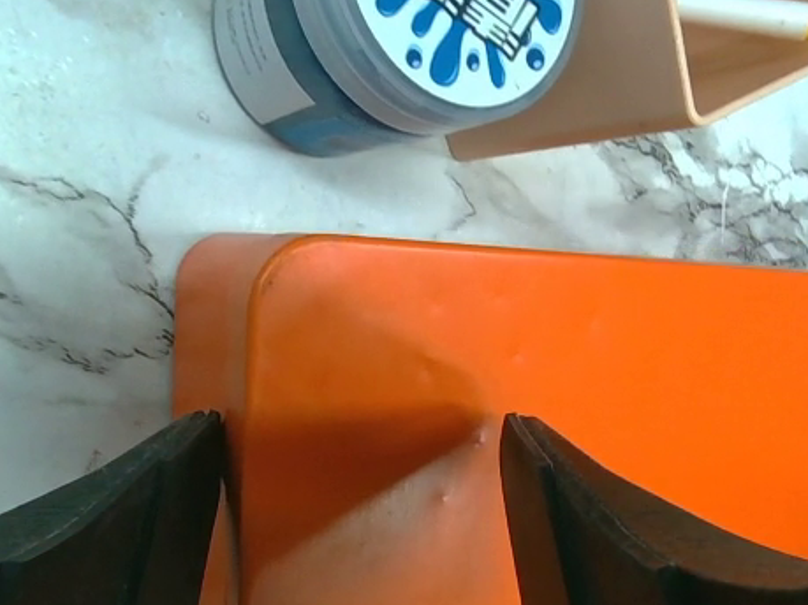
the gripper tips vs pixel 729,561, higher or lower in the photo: Higher.
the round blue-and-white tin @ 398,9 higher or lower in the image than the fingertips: Higher.
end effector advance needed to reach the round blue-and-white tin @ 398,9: 55 mm.
